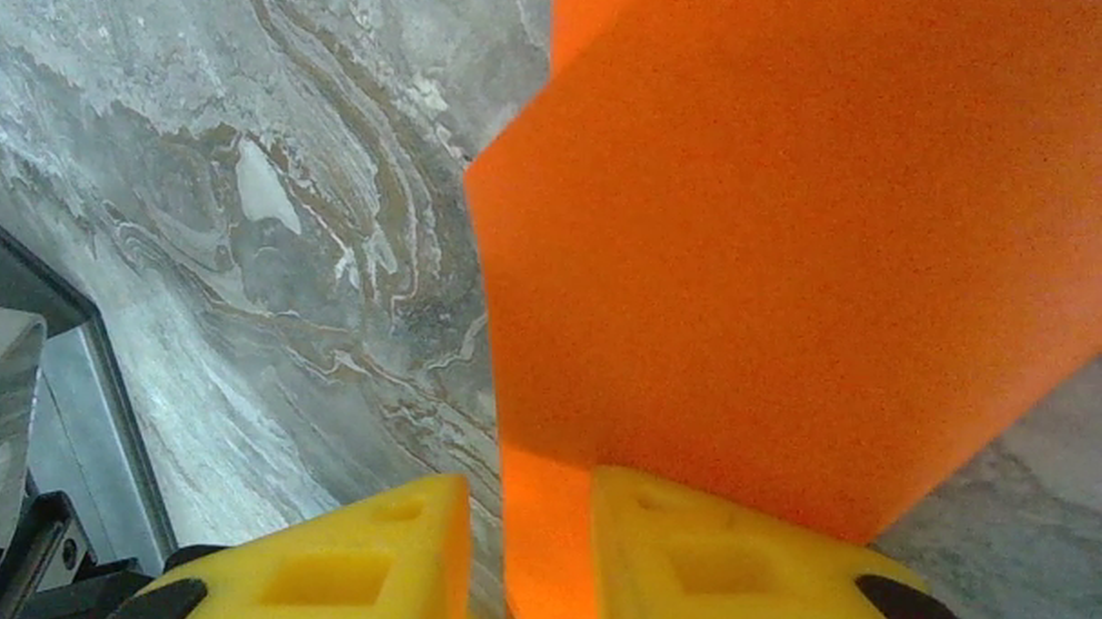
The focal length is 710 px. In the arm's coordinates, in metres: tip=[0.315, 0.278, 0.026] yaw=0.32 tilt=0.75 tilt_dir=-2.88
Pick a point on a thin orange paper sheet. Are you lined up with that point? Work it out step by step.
Thin orange paper sheet: at (757, 162)
Spot straight below the gripper: (563, 477)
Error right in the image: about 0.023 m
Error up in the image: about 0.050 m
Image right, in the arm's axes = (cos(yaw), sin(yaw)) = (cos(0.32), sin(0.32)) = (0.949, 0.315)
Image up, in the arm's axes = (-sin(yaw), cos(yaw)) = (-0.315, 0.949)
Move = error right * image right + error up * image up = 0.023 * (0.949, 0.315) + 0.050 * (-0.315, 0.949) = (0.006, 0.055) m
Target = tip + move = (0.315, 0.278) + (0.006, 0.055) = (0.321, 0.333) m
Length of the move = sqrt(0.006^2 + 0.055^2) = 0.055 m
Lined up (within 0.02 m)? 0.055 >= 0.02, so no
